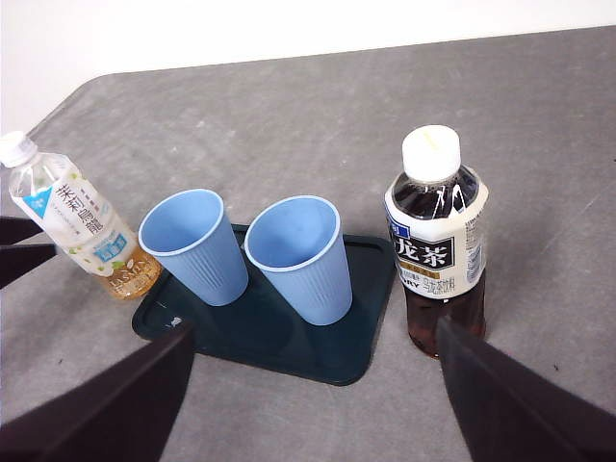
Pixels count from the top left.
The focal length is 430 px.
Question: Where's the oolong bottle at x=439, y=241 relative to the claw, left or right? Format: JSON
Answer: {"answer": "right"}

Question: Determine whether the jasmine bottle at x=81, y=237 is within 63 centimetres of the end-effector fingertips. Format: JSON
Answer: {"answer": true}

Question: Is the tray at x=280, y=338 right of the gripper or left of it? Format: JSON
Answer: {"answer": "left"}

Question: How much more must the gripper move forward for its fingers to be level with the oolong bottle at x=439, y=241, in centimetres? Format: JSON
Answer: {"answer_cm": 12.7}

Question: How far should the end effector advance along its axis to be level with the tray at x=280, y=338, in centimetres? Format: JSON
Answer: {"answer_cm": 24.2}

